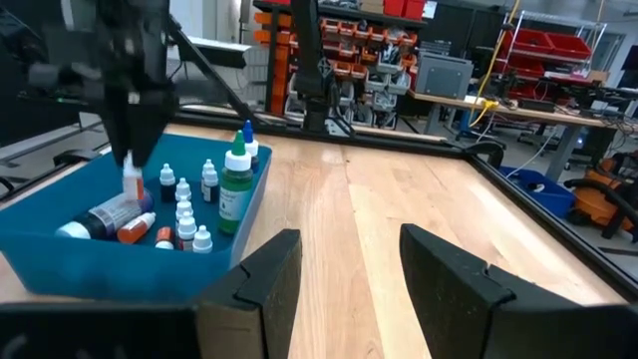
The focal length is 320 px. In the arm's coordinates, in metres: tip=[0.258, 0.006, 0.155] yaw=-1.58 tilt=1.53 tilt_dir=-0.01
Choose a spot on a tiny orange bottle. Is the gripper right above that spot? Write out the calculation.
Tiny orange bottle: pixel (132, 232)
Where the gripper would land: below the picture
Error right in the picture: about -0.184 m
Error up in the picture: about 0.180 m
Picture right, in the arm's axes = (cos(yaw), sin(yaw)) = (cos(-1.58), sin(-1.58)) = (-0.009, -1.000)
Picture up, in the arm's axes = (-sin(yaw), cos(yaw)) = (1.000, -0.009)
Move = error right * picture right + error up * picture up = -0.184 * (-0.009, -1.000) + 0.180 * (1.000, -0.009) = (0.182, 0.182) m
Goal = tip + move = (0.258, 0.006) + (0.182, 0.182) = (0.440, 0.188) m
Distance to move = sqrt(0.182^2 + 0.182^2) = 0.257 m
Lined up (within 0.02 m)? 0.257 >= 0.02, so no
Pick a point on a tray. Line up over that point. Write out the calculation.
Tray: pixel (83, 268)
Where the gripper would land: below the picture
Error right in the picture: about -0.172 m
Error up in the picture: about 0.096 m
Picture right, in the arm's axes = (cos(yaw), sin(yaw)) = (cos(-1.58), sin(-1.58)) = (-0.009, -1.000)
Picture up, in the arm's axes = (-sin(yaw), cos(yaw)) = (1.000, -0.009)
Move = error right * picture right + error up * picture up = -0.172 * (-0.009, -1.000) + 0.096 * (1.000, -0.009) = (0.098, 0.171) m
Goal = tip + move = (0.258, 0.006) + (0.098, 0.171) = (0.356, 0.177) m
Distance to move = sqrt(0.098^2 + 0.171^2) = 0.197 m
Lined up already (within 0.02 m)? 0.197 >= 0.02, so no
